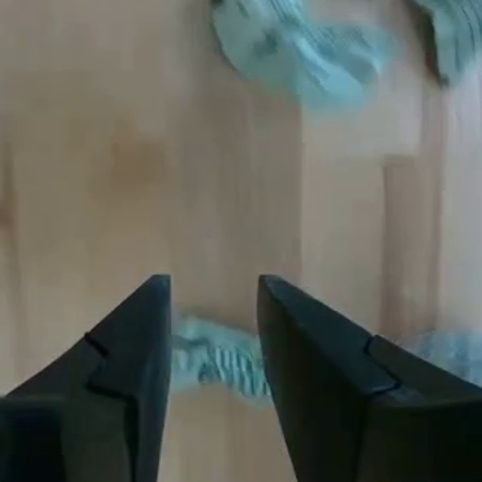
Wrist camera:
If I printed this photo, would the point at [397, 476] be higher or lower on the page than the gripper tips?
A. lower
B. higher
A
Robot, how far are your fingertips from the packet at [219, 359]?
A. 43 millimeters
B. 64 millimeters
A
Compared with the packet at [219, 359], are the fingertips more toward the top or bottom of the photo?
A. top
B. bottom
A
